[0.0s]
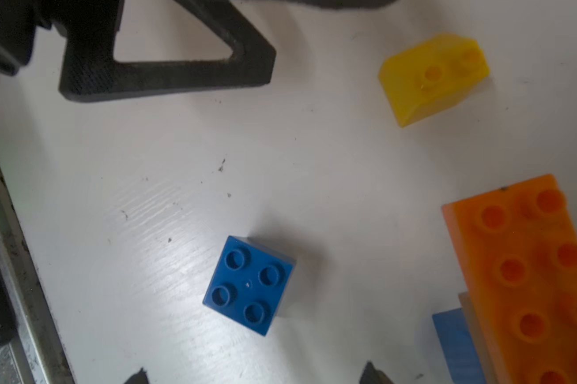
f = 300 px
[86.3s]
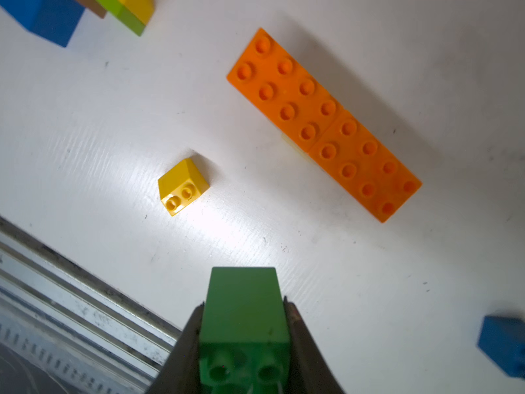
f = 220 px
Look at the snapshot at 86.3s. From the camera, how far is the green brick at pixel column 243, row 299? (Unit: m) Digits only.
0.092
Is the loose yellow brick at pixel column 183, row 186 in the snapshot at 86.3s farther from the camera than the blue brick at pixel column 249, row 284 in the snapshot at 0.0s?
Yes
